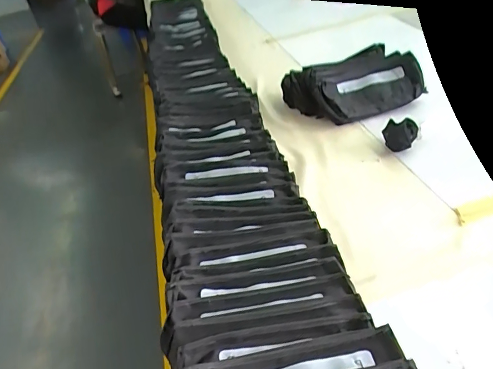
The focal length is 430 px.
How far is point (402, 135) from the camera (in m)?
0.828
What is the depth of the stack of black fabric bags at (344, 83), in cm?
101.6
